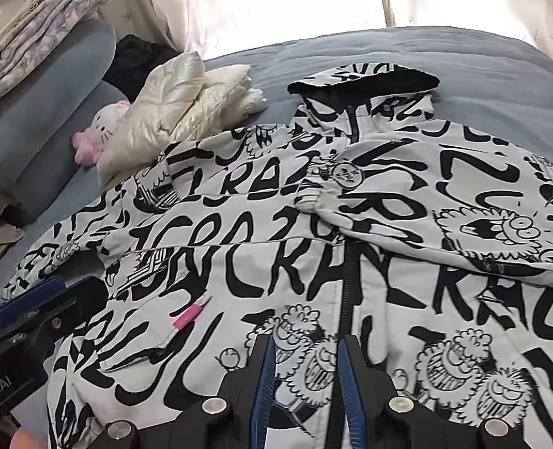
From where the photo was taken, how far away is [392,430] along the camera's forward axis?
6.9cm

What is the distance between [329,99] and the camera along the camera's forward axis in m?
0.694

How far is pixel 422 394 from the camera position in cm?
26.0

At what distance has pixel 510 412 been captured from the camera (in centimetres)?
20.8

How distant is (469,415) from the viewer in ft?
0.738

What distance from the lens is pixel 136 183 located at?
66.1 cm

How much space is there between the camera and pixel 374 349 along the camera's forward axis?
31.1 cm
